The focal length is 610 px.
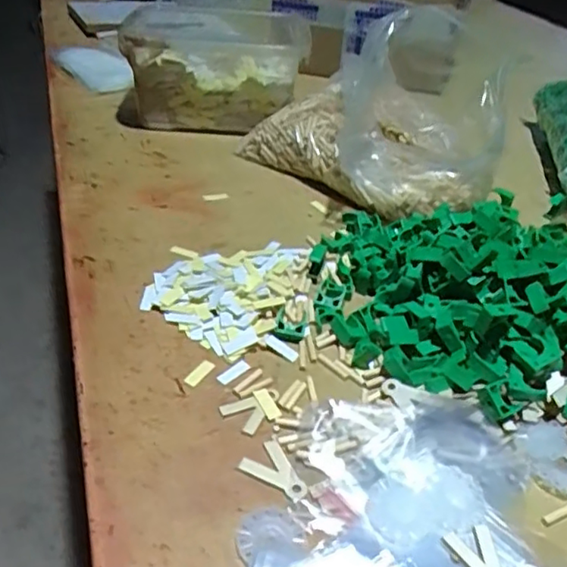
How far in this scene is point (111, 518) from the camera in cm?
35.3

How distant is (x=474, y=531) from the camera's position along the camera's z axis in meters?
0.37

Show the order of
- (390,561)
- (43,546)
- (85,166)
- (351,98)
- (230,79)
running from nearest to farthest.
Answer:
(390,561)
(351,98)
(85,166)
(230,79)
(43,546)

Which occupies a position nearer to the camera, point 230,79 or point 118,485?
point 118,485

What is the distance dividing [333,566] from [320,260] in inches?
10.80

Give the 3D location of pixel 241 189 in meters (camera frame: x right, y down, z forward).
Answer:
(-0.048, -0.106, 0.687)

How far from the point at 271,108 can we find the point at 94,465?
51.8 cm

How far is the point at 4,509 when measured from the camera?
42.70 inches

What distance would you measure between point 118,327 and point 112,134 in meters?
0.38

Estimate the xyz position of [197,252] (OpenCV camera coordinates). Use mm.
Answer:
(-82, -30, 574)

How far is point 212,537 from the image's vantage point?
350mm

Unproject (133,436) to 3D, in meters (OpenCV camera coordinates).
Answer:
(-0.099, 0.101, 0.402)

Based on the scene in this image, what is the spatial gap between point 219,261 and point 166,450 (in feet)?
0.69

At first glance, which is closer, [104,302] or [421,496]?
[421,496]

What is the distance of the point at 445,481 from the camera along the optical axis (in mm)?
387

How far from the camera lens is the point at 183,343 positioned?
474mm

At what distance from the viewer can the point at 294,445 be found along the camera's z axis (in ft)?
1.33

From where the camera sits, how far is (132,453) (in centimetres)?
39.2

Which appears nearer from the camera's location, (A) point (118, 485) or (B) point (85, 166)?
(A) point (118, 485)

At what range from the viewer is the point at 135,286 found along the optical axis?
52.1 centimetres

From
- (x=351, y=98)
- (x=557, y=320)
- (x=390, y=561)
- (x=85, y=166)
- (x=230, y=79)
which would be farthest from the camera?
(x=230, y=79)

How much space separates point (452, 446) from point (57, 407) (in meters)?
0.99

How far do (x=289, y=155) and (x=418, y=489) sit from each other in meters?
0.43
